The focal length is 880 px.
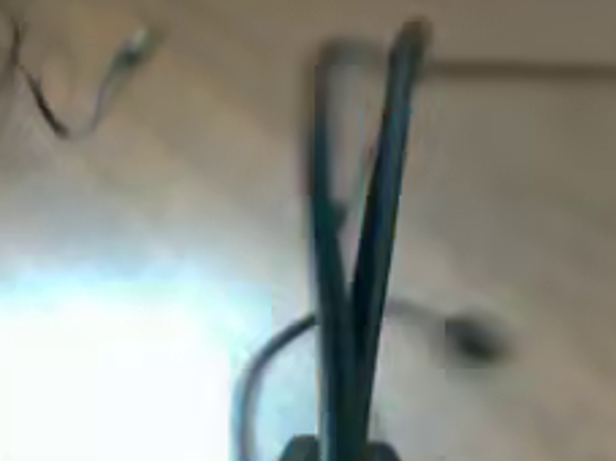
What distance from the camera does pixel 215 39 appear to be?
531 mm

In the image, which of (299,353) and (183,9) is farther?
(183,9)

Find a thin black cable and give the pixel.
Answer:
[278,343]

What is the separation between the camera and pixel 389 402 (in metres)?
0.422

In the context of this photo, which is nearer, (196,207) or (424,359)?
(424,359)

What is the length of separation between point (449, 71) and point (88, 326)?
0.276 metres

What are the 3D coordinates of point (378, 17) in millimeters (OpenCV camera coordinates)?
(38, -114, 463)

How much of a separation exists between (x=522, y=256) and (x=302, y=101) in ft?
0.516

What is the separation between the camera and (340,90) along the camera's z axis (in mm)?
470

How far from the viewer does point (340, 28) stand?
476 millimetres

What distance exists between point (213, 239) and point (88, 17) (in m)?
0.209

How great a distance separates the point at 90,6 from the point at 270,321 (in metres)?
0.277

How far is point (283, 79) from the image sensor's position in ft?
1.623

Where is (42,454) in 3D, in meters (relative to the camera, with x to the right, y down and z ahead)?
(-0.162, 0.136, 0.561)

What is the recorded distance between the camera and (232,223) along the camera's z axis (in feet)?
1.640

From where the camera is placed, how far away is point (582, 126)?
386mm

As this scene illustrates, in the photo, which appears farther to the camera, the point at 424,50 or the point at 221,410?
the point at 221,410

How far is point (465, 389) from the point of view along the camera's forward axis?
15.78 inches
